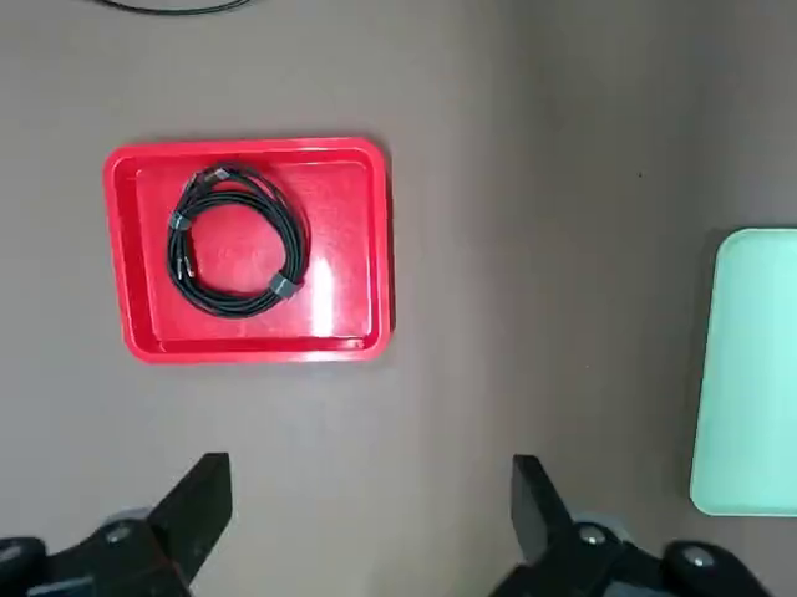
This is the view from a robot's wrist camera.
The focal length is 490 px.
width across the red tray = 33.8cm
